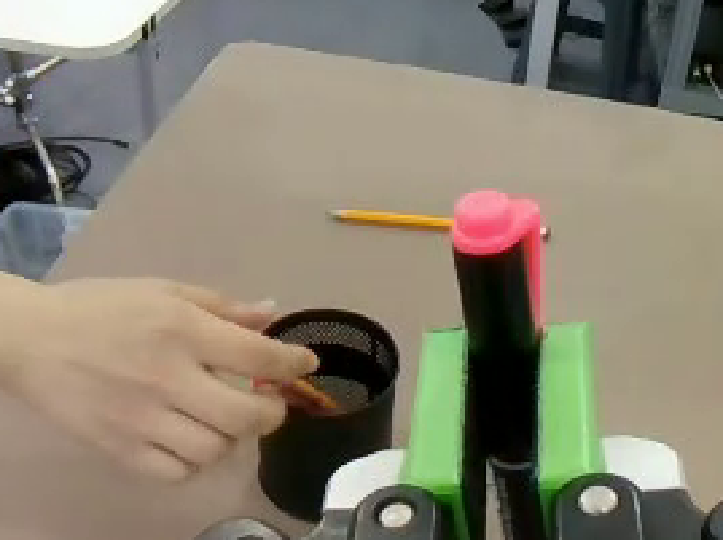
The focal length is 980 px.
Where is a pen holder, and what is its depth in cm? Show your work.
Location: (356, 350)
Endpoints: (324, 494), (335, 309)
Apparent size = √((335 − 324)² + (494 − 309)²) = 185 px
True size ≈ 10.8 cm
Distance = focal length × true size ÷ apparent size = 980 × 10.8 ÷ 185 = 57.2 cm
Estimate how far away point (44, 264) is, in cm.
193.4
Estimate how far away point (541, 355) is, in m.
0.139
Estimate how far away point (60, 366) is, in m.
0.418
